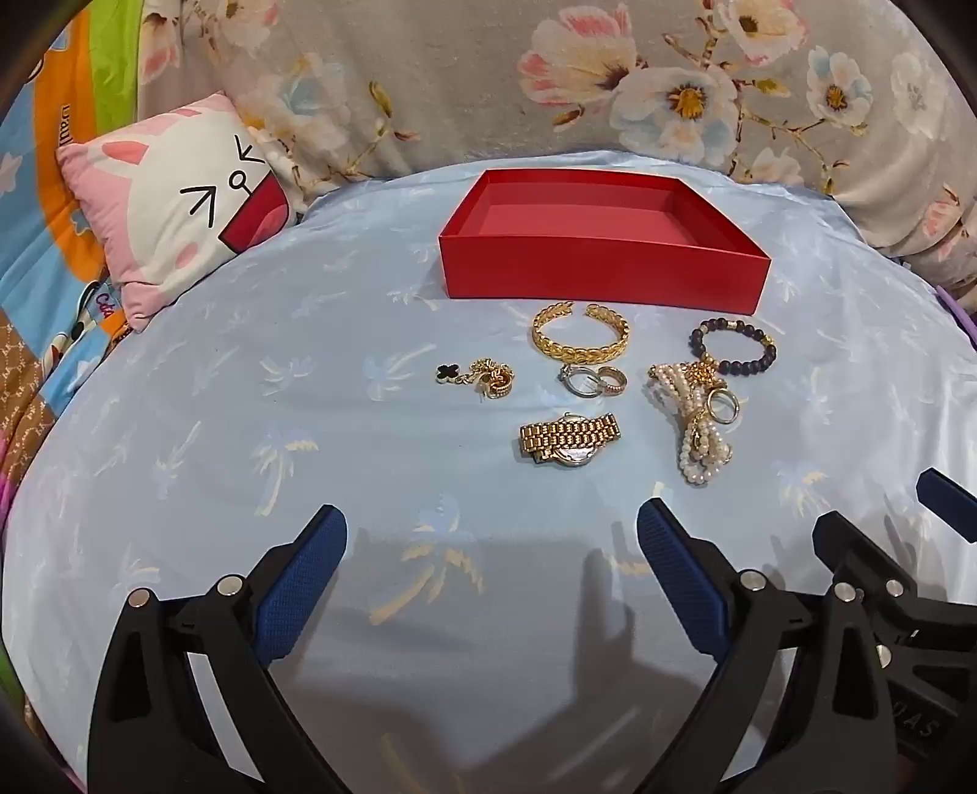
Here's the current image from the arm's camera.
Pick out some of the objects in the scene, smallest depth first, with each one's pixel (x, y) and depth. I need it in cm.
gold wristwatch: [572, 439], 15.7 cm
pearl bracelet: [693, 387], 18.4 cm
black bead bracelet: [724, 367], 19.0 cm
ring: [609, 380], 19.5 cm
ring: [497, 383], 19.5 cm
gold bangle: [566, 354], 20.5 cm
red box: [580, 234], 34.5 cm

